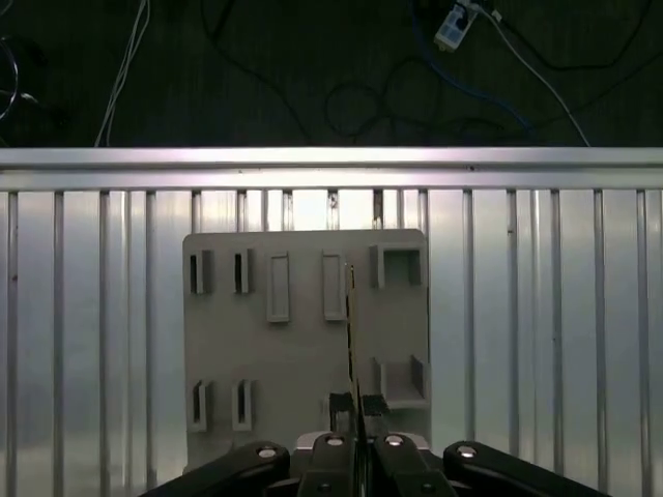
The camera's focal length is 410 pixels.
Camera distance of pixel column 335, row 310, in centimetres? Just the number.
34.2
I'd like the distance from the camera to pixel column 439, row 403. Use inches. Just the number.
14.1
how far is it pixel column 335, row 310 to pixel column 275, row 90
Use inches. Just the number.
40.2
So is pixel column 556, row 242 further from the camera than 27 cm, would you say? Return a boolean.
True
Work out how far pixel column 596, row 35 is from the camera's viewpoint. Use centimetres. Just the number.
125.0
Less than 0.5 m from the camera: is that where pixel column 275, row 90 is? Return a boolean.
False
